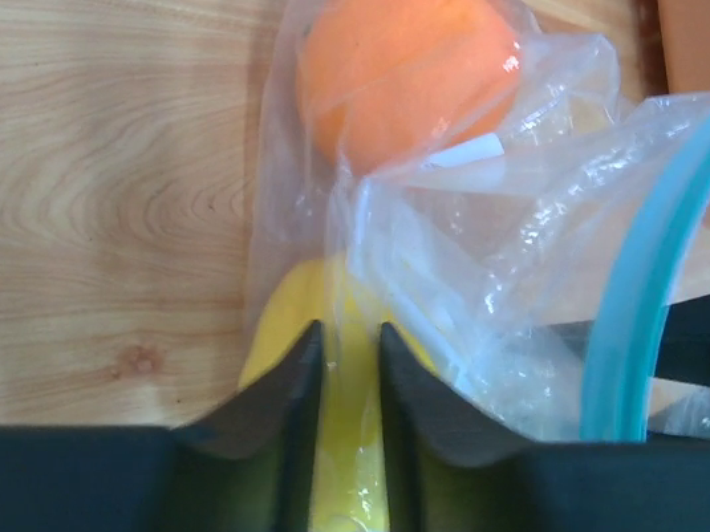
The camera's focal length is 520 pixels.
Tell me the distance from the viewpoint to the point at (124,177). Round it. The point at (124,177) sits about 16 cm away.
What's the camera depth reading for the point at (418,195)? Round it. I'd estimate 17 cm.
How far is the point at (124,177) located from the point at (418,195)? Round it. I get 9 cm.
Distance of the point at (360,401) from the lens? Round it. Depth: 13 cm.
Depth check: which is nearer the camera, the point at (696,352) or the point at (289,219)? The closer one is the point at (696,352).
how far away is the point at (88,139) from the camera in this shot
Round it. Estimated at 16 cm.
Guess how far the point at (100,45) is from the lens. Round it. It's 16 cm away.
